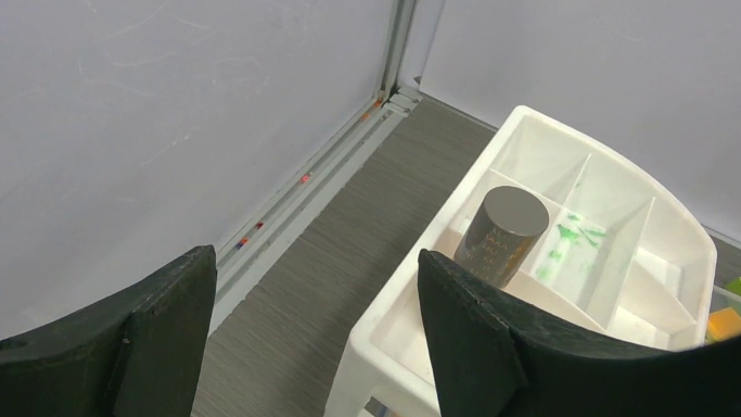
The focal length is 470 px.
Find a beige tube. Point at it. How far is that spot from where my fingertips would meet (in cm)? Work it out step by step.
Where the fingertips would meet: at (315, 260), depth ≈ 14.9 cm
Beige tube: at (505, 234), depth ≈ 20.4 cm
Forward = object depth − fingertip depth = 20.4 − 14.9 = 5.5 cm
Right of the fingertips ≈ 8.1 cm
Down from the fingertips ≈ -0.5 cm
Distance = √(forward² + right² + down²) = √(5.5² + 8.1² + (-0.5)²) = 9.8 cm
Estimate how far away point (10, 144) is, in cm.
29.3
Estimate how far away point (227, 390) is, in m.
0.457
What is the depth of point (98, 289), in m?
0.437
